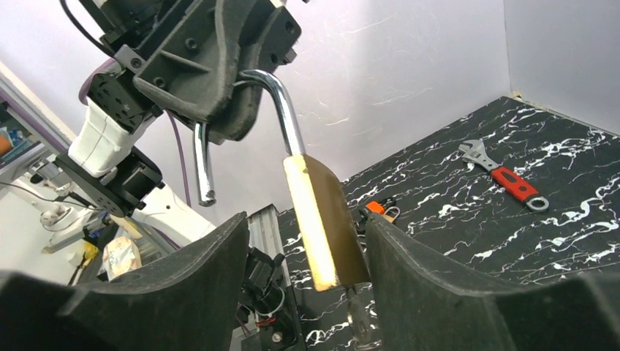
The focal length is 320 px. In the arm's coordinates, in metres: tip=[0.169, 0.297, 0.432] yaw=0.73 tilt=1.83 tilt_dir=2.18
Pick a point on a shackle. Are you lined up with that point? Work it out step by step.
Shackle: at (281, 110)
Spot straight below the gripper: below the picture
Error right in the picture: about 0.014 m
Error up in the picture: about 0.016 m
Picture right, in the arm's axes = (cos(yaw), sin(yaw)) = (cos(0.73), sin(0.73)) = (0.745, 0.667)
Picture up, in the arm's axes = (-sin(yaw), cos(yaw)) = (-0.667, 0.745)
Move = error right * picture right + error up * picture up = 0.014 * (0.745, 0.667) + 0.016 * (-0.667, 0.745) = (0.000, 0.021) m
Target = tip + move = (0.169, 0.297) + (0.000, 0.021) = (0.169, 0.318) m
Distance to move = sqrt(0.000^2 + 0.021^2) = 0.021 m
Lined up (within 0.02 m)? 0.021 >= 0.02, so no
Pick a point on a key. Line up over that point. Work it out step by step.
Key: at (328, 219)
Spot straight below the gripper: below the picture
Error right in the picture: about 0.021 m
Error up in the picture: about -0.028 m, after correcting for the viewing angle (in raw pixels, the point is above the landing spot)
Picture right, in the arm's axes = (cos(yaw), sin(yaw)) = (cos(0.73), sin(0.73)) = (0.745, 0.667)
Picture up, in the arm's axes = (-sin(yaw), cos(yaw)) = (-0.667, 0.745)
Move = error right * picture right + error up * picture up = 0.021 * (0.745, 0.667) + (-0.028) * (-0.667, 0.745) = (0.034, -0.007) m
Target = tip + move = (0.169, 0.297) + (0.034, -0.007) = (0.203, 0.290) m
Distance to move = sqrt(0.034^2 + (-0.007)^2) = 0.035 m
Lined up to begin with (within 0.02 m)? 0.035 >= 0.02, so no
